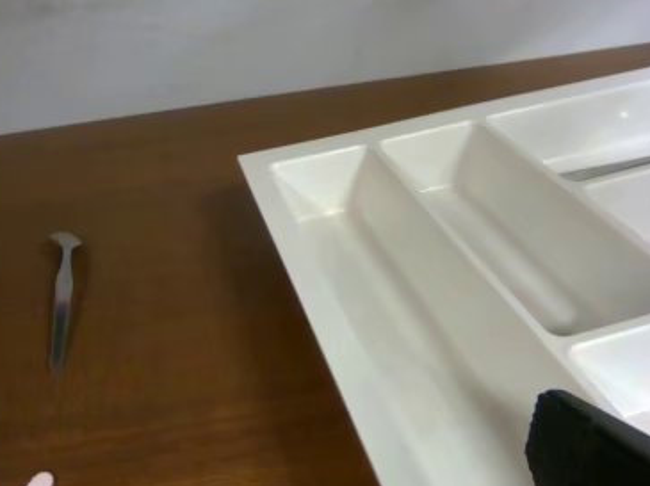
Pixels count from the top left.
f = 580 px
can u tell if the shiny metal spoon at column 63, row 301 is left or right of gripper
left
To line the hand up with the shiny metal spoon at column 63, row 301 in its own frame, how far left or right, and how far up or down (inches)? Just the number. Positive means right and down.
[-5.0, 5.5]
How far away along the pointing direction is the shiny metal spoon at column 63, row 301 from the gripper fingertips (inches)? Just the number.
9.5
